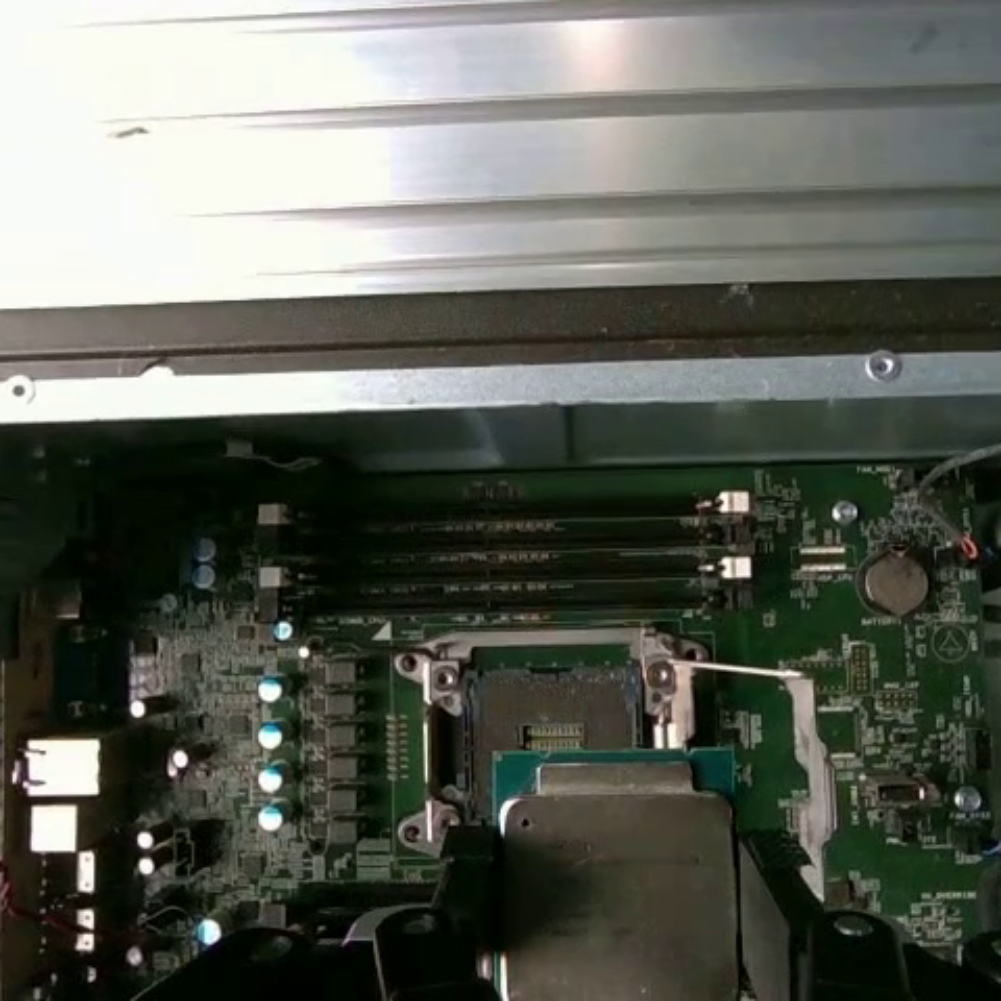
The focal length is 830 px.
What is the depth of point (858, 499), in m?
0.275
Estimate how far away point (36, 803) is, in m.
0.248
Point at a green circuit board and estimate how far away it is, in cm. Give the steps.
Position in the image: (887, 797)
Endpoints: (190, 707), (983, 707)
Apparent span = 983 - 190 = 793 px
Actual span: about 26.4 cm
Depth = focal length * actual span / apparent span = 830 * 26.4 / 793 = 27.6 cm
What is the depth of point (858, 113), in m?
0.305
